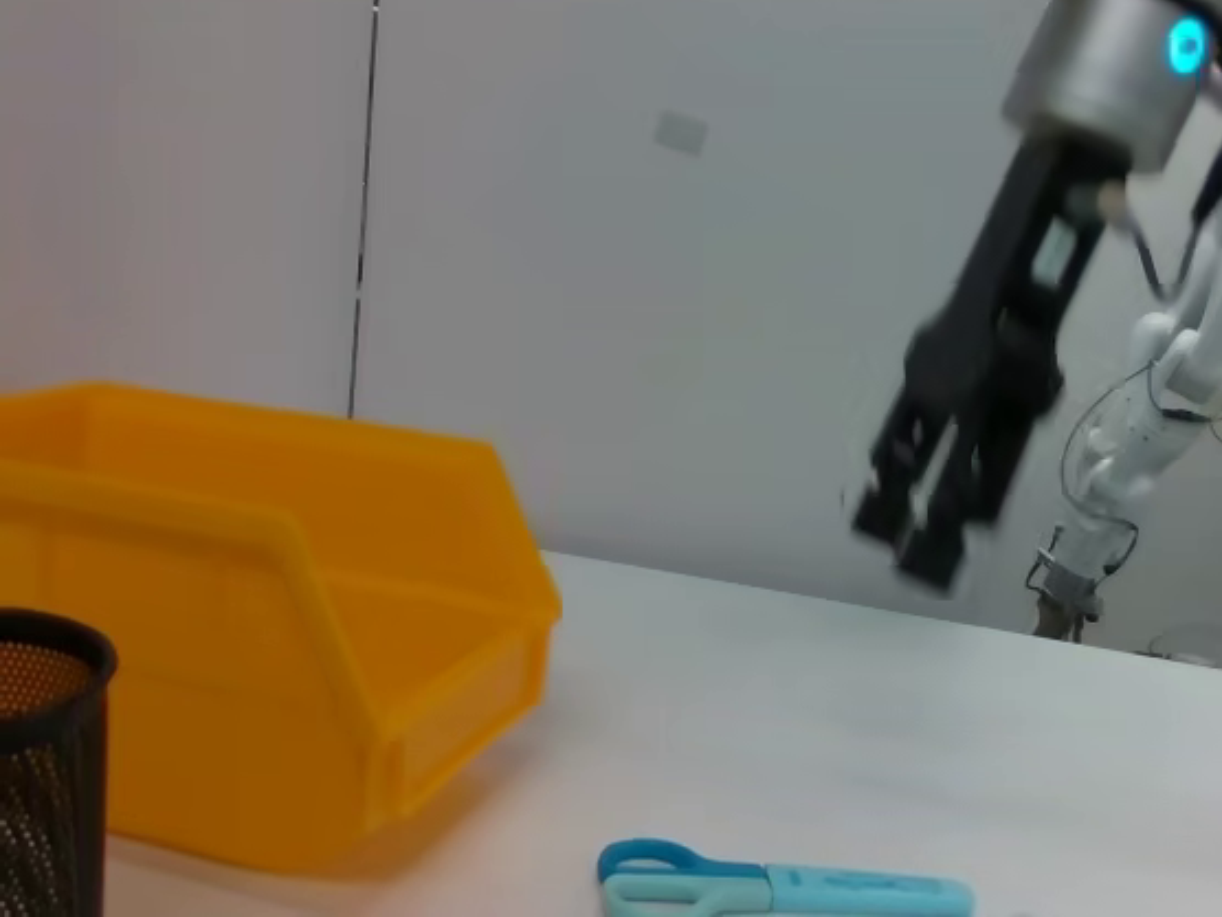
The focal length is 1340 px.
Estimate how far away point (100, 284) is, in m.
0.859
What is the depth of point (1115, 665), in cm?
71.9
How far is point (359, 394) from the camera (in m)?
0.856
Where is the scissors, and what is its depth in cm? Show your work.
Location: (770, 885)
Edges: (596, 877), (943, 877)
Apparent size = 943 − 596 = 347 px
Actual size ≈ 11.8 cm
Depth = focal length × actual size ÷ apparent size = 1340 × 11.8 ÷ 347 = 45.6 cm
